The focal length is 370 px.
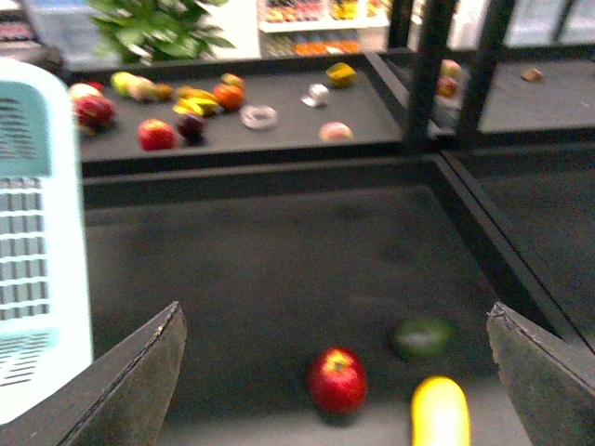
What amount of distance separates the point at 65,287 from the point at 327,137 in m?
0.78

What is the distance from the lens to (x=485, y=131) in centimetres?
88.9

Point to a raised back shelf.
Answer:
(278, 139)

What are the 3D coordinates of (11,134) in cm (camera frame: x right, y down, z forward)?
(-28.3, -9.2, 36.3)

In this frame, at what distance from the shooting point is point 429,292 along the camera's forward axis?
62.3 centimetres

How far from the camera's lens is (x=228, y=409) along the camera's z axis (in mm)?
483

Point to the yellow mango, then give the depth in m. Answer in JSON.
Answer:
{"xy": [440, 414], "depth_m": 0.427}

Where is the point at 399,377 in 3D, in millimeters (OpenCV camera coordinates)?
(141, 208, 511)

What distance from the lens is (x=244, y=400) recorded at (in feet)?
1.61

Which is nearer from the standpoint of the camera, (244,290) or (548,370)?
(548,370)

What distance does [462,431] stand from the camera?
0.42 m

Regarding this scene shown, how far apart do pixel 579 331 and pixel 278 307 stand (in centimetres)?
42.3

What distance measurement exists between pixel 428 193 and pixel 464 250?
0.591ft

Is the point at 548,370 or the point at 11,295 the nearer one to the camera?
the point at 548,370

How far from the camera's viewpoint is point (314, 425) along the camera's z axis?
466 mm

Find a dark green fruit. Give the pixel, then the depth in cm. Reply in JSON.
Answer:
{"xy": [421, 336], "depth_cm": 50.3}

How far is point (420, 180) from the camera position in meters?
0.85

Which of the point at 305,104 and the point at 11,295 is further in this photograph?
the point at 305,104

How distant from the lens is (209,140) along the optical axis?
3.449ft
